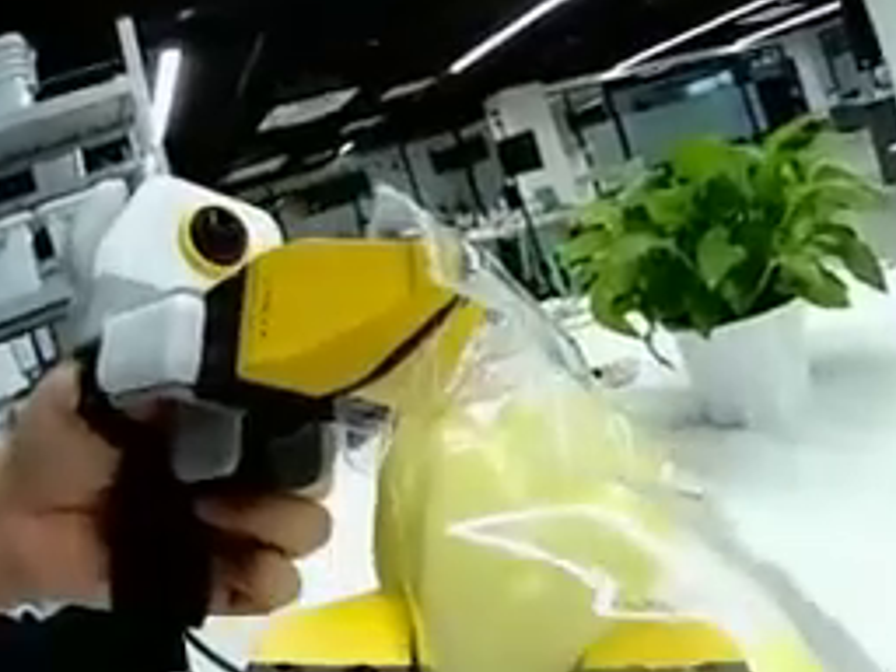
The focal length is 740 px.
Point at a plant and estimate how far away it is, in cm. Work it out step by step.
Position in the image: (729, 229)
Endpoints: (704, 137), (738, 320)
Apparent span = √((738 − 704)² + (320 − 137)²) = 186 px
Physical span ≈ 18.8 cm
Distance = focal length × physical span / apparent span = 740 × 18.8 / 186 = 74.8 cm
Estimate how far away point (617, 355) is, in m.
1.226
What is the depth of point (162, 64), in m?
3.840
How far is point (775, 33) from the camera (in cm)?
498.4
